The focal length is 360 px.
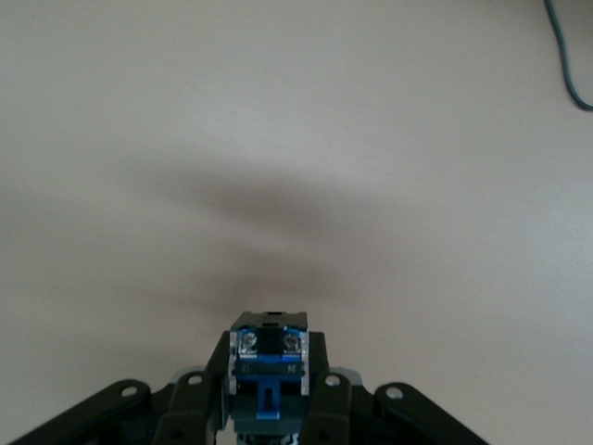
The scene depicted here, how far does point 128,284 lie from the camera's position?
0.307 m

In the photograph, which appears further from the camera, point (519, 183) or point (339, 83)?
point (519, 183)

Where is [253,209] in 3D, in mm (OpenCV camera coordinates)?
(-38, -12, 302)

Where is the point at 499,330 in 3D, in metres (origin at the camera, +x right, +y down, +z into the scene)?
(0.190, 0.101, 0.336)

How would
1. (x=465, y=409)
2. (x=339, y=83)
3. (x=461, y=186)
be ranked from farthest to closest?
(x=465, y=409) → (x=461, y=186) → (x=339, y=83)

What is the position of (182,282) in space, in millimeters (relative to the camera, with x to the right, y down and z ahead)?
(-101, 50, 309)

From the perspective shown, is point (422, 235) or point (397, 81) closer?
point (397, 81)

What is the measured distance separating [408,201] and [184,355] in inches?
9.47

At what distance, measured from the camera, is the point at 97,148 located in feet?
0.939

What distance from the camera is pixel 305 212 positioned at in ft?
1.002

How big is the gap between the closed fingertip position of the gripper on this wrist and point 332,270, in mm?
158

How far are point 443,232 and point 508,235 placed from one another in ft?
0.200

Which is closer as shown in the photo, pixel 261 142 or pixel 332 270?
pixel 261 142

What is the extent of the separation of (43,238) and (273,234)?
0.630 ft

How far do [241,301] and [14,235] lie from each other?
19.5 centimetres

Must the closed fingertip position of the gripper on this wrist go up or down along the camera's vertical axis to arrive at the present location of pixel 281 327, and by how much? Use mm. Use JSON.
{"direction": "up", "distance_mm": 21}

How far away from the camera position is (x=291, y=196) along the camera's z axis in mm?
302

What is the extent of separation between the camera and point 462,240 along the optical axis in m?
0.319

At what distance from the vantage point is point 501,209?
1.037 ft

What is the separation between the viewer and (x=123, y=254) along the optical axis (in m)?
0.302

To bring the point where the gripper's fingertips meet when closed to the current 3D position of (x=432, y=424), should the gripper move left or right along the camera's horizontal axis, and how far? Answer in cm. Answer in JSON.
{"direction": "right", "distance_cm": 4.7}

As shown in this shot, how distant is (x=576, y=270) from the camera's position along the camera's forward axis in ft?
1.085

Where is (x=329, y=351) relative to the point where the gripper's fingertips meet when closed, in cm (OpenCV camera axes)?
(3.9, 5.8, 16.5)

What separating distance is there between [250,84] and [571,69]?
0.269 m

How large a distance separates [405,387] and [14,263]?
1.085ft

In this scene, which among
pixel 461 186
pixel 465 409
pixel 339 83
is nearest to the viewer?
pixel 339 83

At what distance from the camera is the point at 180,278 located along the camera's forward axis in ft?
1.013
